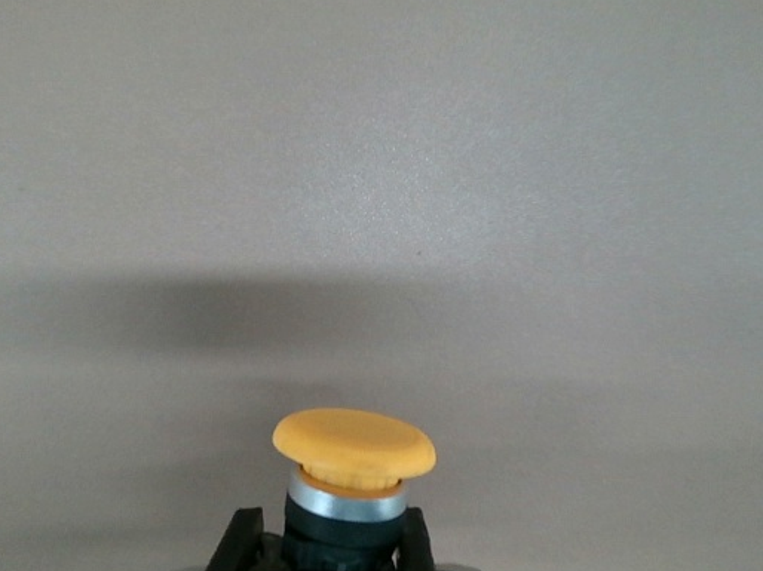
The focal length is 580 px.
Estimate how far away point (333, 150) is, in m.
0.219
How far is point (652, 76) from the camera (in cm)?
21.9
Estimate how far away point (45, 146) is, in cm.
21.5
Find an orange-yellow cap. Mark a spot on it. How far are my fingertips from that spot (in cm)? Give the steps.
Where the fingertips would meet: pixel (327, 539), depth ≈ 16.4 cm
Orange-yellow cap: pixel (357, 450), depth ≈ 13.6 cm
Ahead = object depth - fingertip depth = 13.6 - 16.4 = -2.8 cm
Right of the fingertips ≈ 0.9 cm
Down from the fingertips ≈ -3.1 cm
Straight-line distance = √(ahead² + right² + down²) = √((-2.8)² + 0.9² + (-3.1)²) = 4.3 cm
